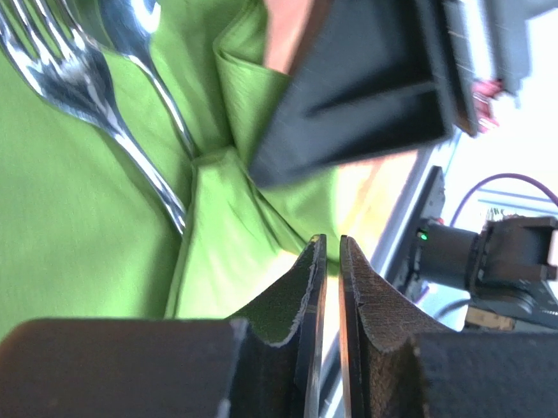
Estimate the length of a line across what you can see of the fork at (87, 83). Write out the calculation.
Real size ≈ 2.0 cm
Endpoints: (57, 108), (108, 67)
Size in the image = √((108 − 57)² + (108 − 67)²) = 65 px
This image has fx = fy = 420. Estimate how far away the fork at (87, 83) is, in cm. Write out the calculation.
Distance from the camera = focal length × real size ÷ size in the image = 420 × 2.0 ÷ 65 = 12.9 cm
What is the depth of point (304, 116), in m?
0.151
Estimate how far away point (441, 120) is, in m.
0.147
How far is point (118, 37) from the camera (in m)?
0.129
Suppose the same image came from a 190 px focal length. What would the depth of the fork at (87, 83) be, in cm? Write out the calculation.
Distance from the camera = focal length × real size ÷ size in the image = 190 × 2.0 ÷ 65 = 5.8 cm
